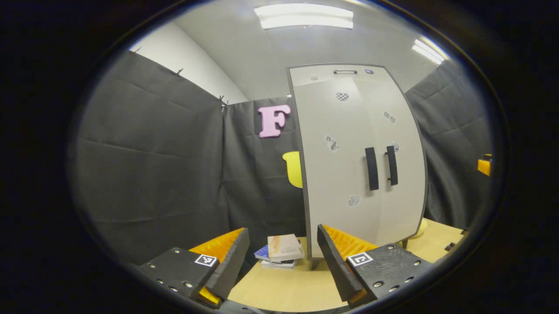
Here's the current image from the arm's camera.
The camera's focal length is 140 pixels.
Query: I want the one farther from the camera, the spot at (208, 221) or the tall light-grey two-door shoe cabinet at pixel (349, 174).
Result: The spot at (208, 221)
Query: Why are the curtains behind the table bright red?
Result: They are not red; they are dark grey or black.
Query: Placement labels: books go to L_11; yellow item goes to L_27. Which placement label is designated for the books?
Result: The books are designated for label L_11.
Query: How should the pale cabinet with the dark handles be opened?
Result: Grip one of the dark vertical handles firmly and pull gently, keeping the area in front of the door clear.
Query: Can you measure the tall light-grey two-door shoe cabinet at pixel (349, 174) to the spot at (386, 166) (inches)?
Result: 6.6 inches
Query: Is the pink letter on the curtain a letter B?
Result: No, it is not.
